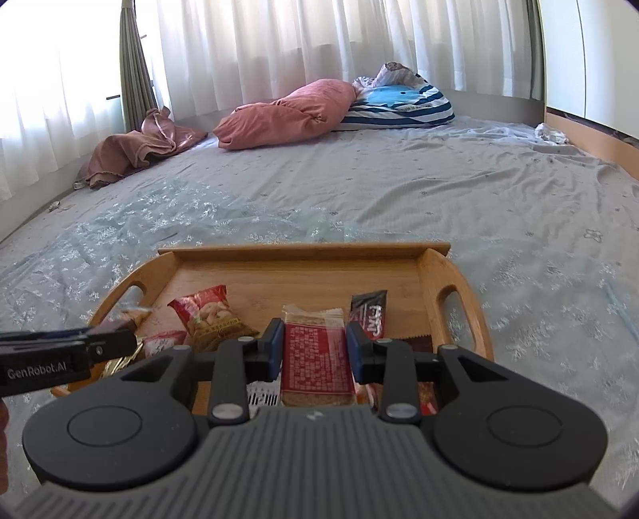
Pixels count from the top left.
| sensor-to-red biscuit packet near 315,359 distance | 0.125m |
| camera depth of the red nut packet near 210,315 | 0.233m |
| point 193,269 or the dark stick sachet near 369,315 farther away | point 193,269 |
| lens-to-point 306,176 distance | 0.656m |
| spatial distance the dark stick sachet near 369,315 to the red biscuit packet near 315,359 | 0.134m |
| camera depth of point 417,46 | 1.172m |
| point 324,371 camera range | 0.120m |
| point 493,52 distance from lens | 1.088m |
